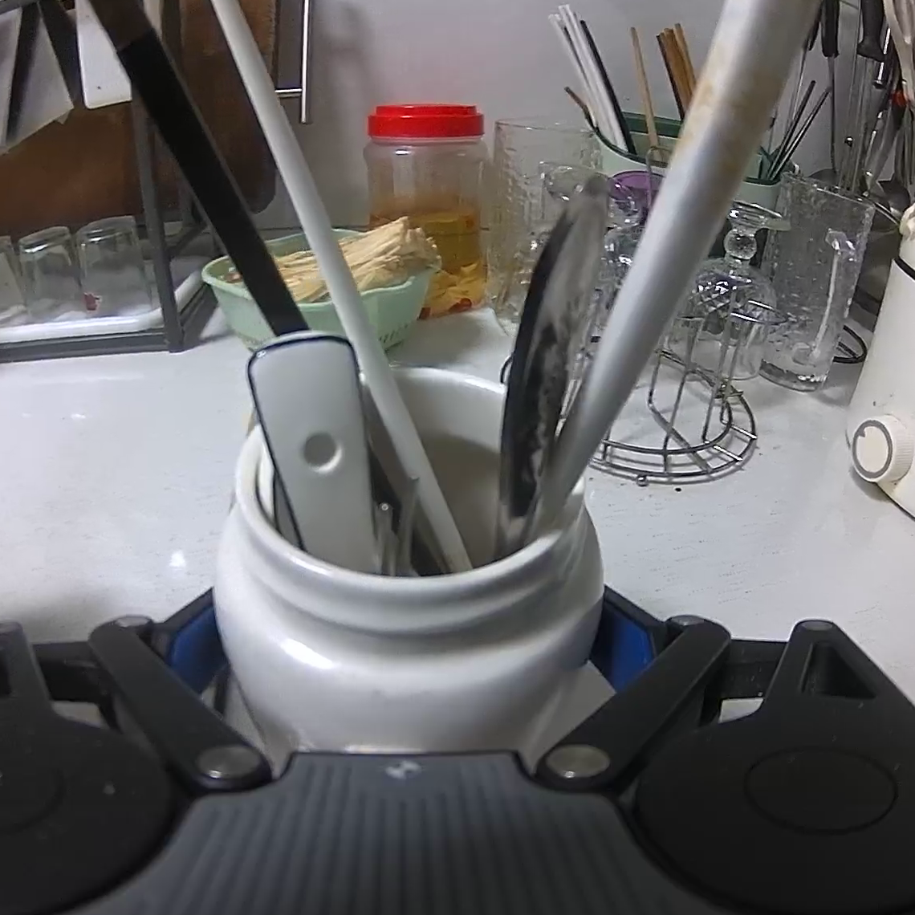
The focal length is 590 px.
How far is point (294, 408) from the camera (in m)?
0.083
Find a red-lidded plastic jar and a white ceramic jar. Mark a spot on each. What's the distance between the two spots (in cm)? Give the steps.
Red-lidded plastic jar: pixel (424, 156), depth: about 40.8 cm
White ceramic jar: pixel (339, 659), depth: about 7.9 cm
Difference across the image: about 24.7 cm
Depth difference = 40.8 - 7.9 = 32.9 cm
Distance = sqrt(difference across the image^2 + depth difference^2) = sqrt(24.7^2 + 32.9^2) = 41.1 cm
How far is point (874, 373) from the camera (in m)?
0.289
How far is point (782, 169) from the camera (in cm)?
38.5
